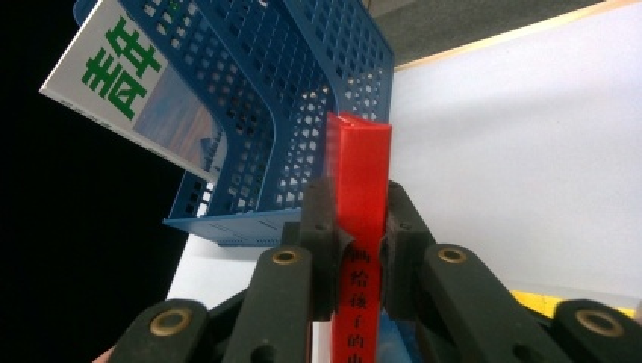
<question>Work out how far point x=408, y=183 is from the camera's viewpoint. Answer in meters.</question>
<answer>Around 0.337m.</answer>
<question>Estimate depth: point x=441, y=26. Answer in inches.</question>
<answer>Somewhere near 52.2in.</answer>
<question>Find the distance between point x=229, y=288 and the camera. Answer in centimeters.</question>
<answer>Estimated at 42.6cm.</answer>
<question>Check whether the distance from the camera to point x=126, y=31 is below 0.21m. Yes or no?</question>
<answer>no</answer>
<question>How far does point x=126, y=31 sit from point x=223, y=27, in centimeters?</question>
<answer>~10.1cm</answer>
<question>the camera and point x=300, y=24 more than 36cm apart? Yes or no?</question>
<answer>no</answer>
